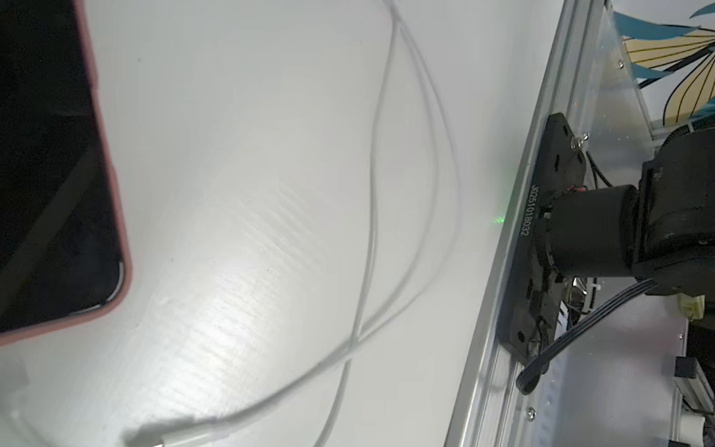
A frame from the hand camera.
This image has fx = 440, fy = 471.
Operator: Could you check which is nearer to the camera, the spot at (41, 16) or the spot at (192, 97)?
Robot: The spot at (41, 16) is closest.
Operator: Could you figure out which of the spot at (166, 231) and the spot at (2, 375) is farther away?
Robot: The spot at (166, 231).
Operator: Is the spot at (97, 422) set back farther from the camera than the spot at (536, 214)?
Robot: No.
Operator: Please report the distance between the lens and the spot at (170, 388). Answer in inches. A rough figure will do.
Robot: It's about 6 inches away.
Operator: how far is the spot at (192, 97) from the spot at (41, 16) in real life
Answer in inches. A rough figure will do.
Robot: I'd say 2 inches.
